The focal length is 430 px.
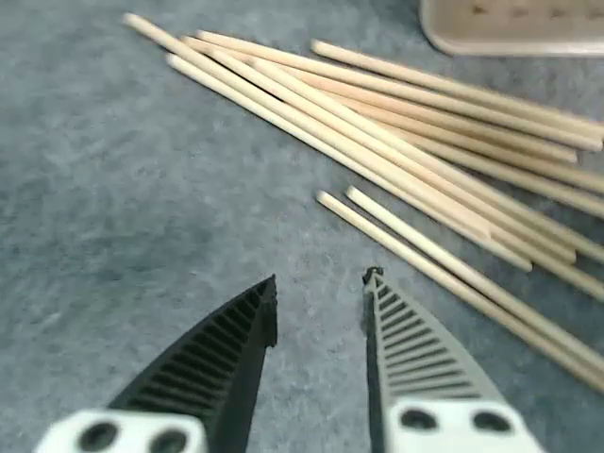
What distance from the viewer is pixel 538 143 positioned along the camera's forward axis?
0.662 feet

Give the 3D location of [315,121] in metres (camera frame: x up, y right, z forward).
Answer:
(0.049, 0.007, 0.203)

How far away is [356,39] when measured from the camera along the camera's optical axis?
0.677 feet

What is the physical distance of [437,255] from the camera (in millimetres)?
201

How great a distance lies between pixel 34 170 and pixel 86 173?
2.5cm

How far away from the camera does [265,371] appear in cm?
20.2

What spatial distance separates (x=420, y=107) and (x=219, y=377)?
162 millimetres

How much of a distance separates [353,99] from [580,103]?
4.27 inches

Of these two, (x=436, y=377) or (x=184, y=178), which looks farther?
(x=184, y=178)

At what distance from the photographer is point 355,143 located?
20.1 centimetres

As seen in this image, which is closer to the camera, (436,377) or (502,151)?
(436,377)

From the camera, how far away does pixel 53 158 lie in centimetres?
20.7

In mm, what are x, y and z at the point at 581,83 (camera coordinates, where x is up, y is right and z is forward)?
(68, 134, 204)

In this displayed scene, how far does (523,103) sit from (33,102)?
23.5 cm

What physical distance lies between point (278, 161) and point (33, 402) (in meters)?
0.164

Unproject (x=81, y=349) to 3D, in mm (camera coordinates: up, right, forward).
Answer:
(-59, -105, 204)

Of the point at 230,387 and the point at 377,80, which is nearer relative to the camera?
the point at 230,387

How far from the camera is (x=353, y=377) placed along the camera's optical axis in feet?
0.661

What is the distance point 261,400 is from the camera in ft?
0.663

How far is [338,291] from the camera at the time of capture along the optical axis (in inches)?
7.98

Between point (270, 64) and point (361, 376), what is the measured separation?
0.154 m
